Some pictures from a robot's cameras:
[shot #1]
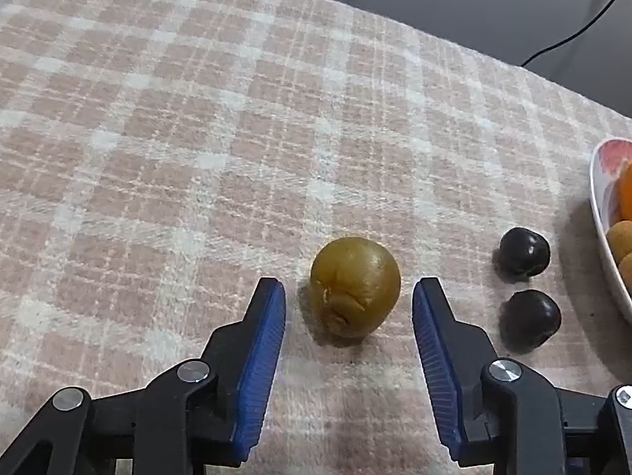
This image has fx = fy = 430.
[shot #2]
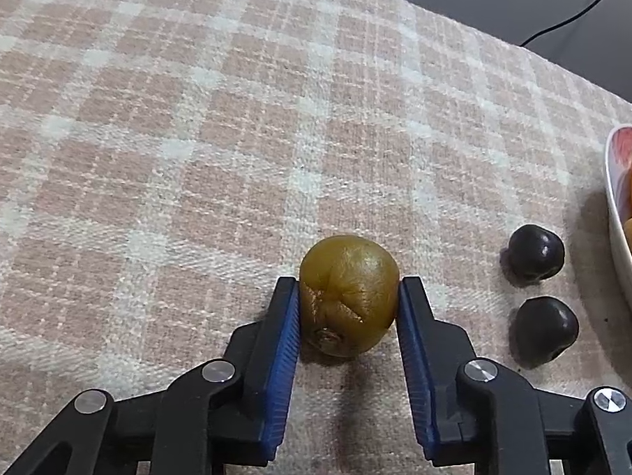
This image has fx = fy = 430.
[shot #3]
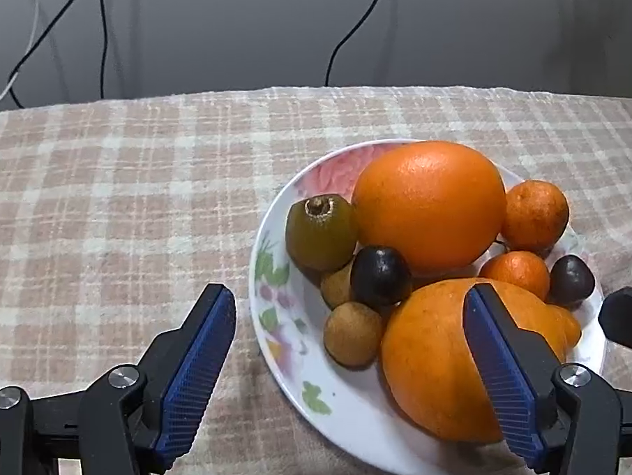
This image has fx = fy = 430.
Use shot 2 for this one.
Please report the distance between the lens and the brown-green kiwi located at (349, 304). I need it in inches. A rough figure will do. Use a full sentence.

The brown-green kiwi located at (349, 304) lies at roughly 4 inches from the camera.

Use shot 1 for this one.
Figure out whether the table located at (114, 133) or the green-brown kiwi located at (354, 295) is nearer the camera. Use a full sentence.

Weighing the green-brown kiwi located at (354, 295) against the table located at (114, 133) for camera distance, the nearer is the green-brown kiwi.

